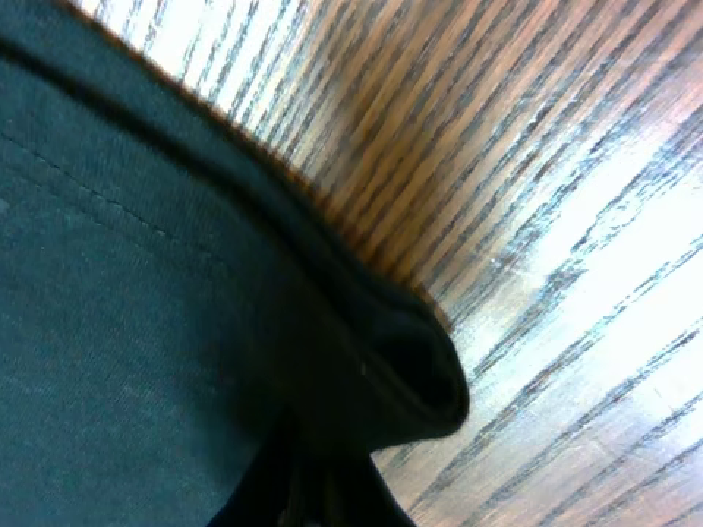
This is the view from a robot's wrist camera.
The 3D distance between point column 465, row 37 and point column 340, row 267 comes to 3.7cm.
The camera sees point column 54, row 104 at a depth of 7.0cm.
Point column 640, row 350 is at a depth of 8.2cm.
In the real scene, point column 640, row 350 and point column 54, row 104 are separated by 10.3cm, point to point.
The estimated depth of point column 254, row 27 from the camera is 6.4cm.
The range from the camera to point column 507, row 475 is 9.7cm.
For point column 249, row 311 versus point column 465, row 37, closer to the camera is point column 465, row 37.
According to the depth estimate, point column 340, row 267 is 7.7cm from the camera.
